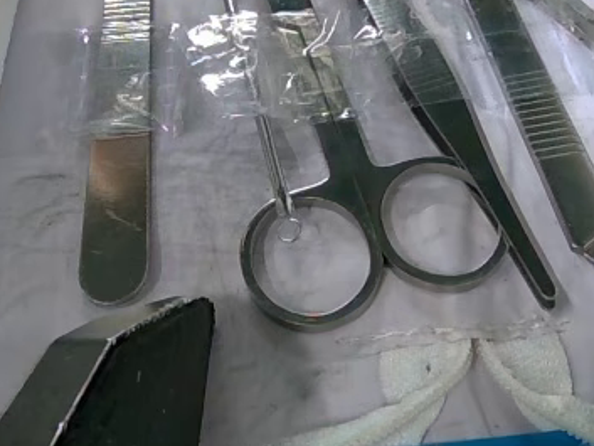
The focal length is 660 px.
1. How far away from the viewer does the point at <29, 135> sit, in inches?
4.9 inches.
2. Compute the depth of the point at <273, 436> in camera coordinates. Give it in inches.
Maybe 3.5 inches.
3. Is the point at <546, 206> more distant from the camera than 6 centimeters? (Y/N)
Y
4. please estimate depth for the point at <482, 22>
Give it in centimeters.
14.0 centimeters.
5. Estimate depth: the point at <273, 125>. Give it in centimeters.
Somewhere near 12.4 centimeters.
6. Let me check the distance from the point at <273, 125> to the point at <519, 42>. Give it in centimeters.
Somewhere around 5.4 centimeters.
